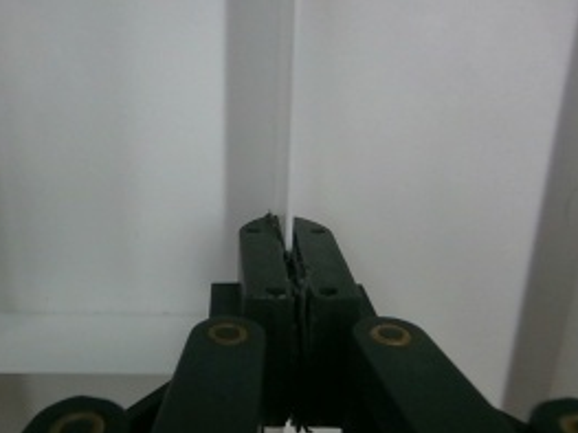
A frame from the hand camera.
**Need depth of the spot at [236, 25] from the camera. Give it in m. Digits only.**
0.174

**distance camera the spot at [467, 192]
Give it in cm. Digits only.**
19.4

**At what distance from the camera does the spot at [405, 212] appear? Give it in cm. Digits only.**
19.2

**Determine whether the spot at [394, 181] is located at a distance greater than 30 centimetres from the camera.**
Nope

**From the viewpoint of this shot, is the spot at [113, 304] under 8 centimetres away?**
Nope

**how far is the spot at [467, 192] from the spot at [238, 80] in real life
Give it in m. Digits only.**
0.098

